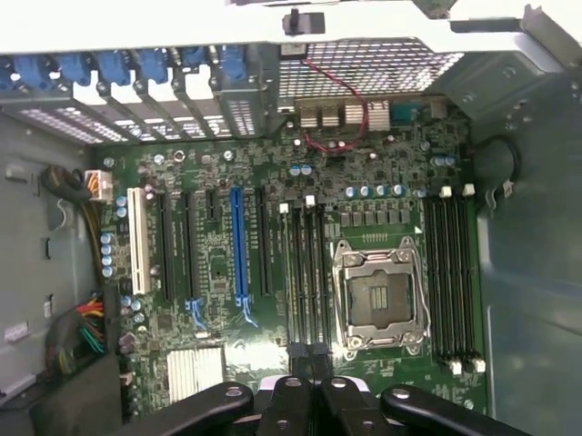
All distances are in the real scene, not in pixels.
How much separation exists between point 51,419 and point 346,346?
0.214 m

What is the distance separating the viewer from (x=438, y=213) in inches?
12.37

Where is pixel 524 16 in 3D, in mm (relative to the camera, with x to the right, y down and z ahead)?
(119, -104, 179)

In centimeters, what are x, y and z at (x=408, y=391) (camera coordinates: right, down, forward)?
(3.4, 4.9, 10.2)

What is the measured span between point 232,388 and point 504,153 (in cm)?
27.0

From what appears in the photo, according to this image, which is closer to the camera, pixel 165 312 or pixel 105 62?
pixel 105 62

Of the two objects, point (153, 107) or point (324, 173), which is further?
point (324, 173)

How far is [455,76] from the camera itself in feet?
0.797

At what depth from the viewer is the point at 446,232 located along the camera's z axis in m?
0.317

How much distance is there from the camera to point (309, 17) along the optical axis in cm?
16.1

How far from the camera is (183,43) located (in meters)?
0.158

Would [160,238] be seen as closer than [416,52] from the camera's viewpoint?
No

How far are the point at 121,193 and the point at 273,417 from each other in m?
0.270

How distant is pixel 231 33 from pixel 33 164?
0.170 metres

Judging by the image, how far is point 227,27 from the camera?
0.158 m

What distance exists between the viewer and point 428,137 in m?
0.319

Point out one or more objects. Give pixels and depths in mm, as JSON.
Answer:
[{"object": "socket", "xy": [380, 294], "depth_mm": 311}, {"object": "motherboard", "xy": [273, 272], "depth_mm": 310}]

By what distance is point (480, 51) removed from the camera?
7.13 inches
